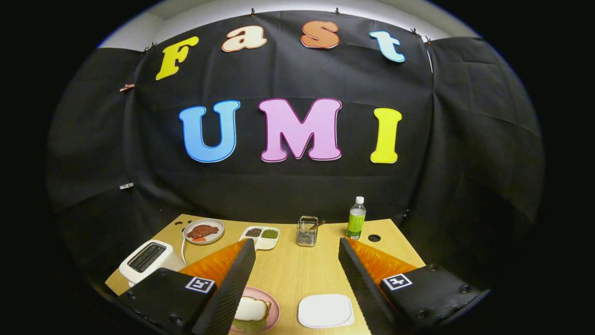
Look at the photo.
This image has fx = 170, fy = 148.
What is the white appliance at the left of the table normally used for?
It is normally used for toasting slices of bread.
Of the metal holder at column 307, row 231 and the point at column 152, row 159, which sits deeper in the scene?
the point at column 152, row 159
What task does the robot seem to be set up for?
Preparing a simple meal
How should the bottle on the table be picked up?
Grip its sides gently, keeping it upright
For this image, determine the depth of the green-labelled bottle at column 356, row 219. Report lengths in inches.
23 inches
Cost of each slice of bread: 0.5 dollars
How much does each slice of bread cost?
Each slice of bread costs 0.5 dollars.
